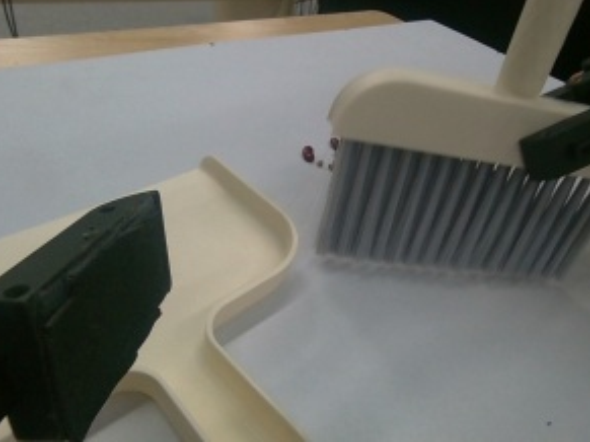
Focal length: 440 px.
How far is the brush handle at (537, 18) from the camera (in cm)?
18.3
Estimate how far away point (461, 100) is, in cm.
18.6
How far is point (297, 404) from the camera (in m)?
0.176
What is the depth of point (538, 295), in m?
0.255
